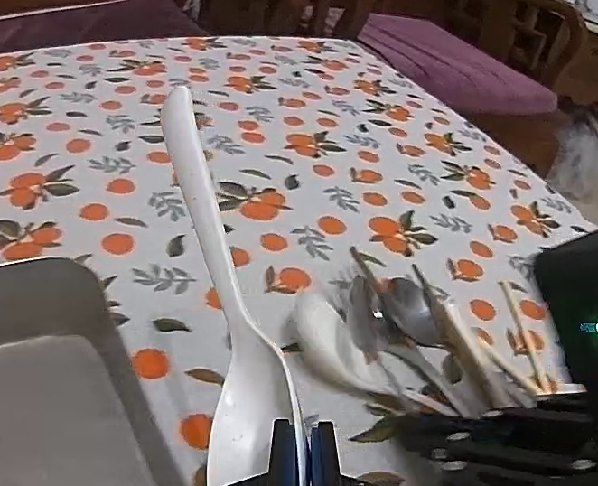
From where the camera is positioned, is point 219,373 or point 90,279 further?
point 219,373

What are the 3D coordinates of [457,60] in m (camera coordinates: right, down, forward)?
(0.365, -0.432, 1.212)

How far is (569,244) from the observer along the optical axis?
0.492 ft

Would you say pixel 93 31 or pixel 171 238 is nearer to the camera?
pixel 171 238

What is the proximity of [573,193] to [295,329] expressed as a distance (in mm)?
1743

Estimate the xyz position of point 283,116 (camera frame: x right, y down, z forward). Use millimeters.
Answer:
(-16, -128, 556)

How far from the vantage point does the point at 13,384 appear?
0.822ft

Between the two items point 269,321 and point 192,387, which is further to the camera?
point 269,321

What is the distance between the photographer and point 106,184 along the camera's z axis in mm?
404

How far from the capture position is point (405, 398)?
0.989 feet

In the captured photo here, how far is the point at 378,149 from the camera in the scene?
54.1cm

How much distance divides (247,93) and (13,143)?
25.5cm

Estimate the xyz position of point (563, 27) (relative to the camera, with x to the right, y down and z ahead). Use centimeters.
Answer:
(66.3, -56.2, 122.7)

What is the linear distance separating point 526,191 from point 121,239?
40.8 cm

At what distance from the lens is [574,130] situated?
66.50 inches

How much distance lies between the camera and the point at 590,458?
167 millimetres

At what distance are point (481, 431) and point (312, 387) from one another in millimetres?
100

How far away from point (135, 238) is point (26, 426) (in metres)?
0.157

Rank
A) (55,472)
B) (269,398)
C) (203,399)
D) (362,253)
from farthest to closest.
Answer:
1. (362,253)
2. (203,399)
3. (55,472)
4. (269,398)

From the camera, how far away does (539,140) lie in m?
1.291

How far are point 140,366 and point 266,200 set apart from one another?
0.607 feet

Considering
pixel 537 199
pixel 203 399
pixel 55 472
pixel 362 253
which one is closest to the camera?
pixel 55 472

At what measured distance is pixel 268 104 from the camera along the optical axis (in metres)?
0.573
